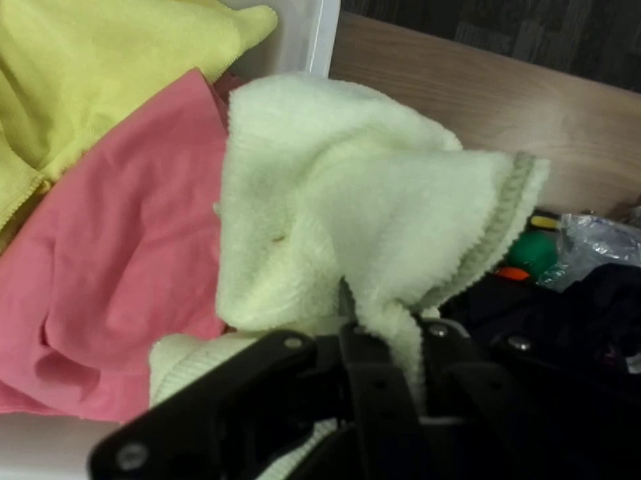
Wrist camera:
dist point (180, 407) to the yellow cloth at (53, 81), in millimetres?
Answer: 320
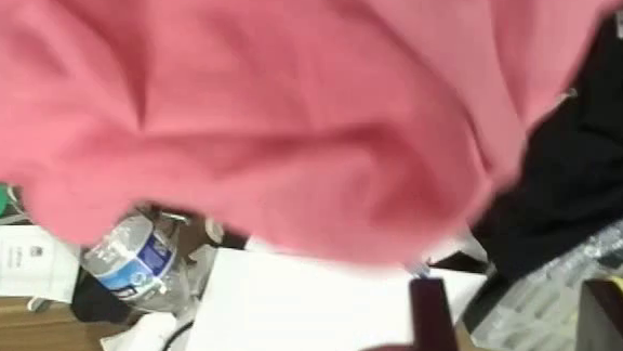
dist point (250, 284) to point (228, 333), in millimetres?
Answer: 71
